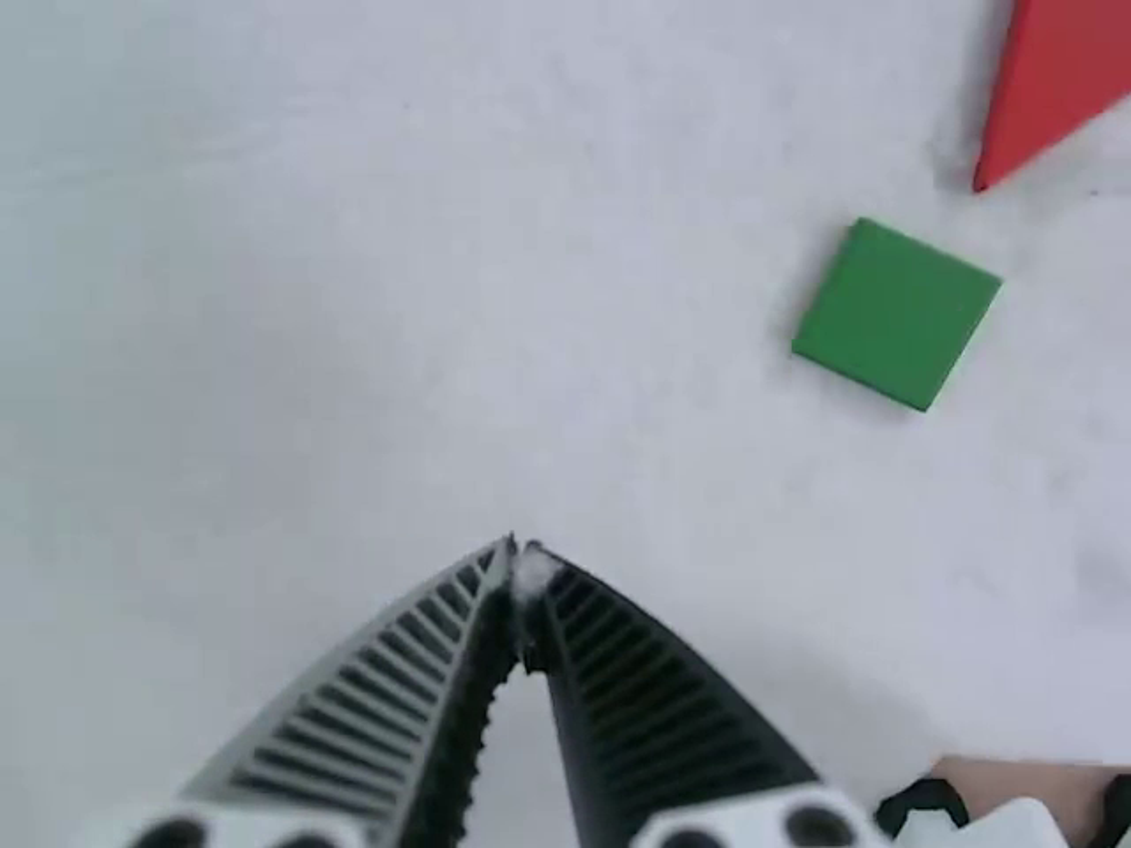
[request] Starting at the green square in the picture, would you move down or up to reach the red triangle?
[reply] Up.
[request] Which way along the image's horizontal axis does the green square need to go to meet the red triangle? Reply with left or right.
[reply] Right.
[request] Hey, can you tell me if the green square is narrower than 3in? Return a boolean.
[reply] True
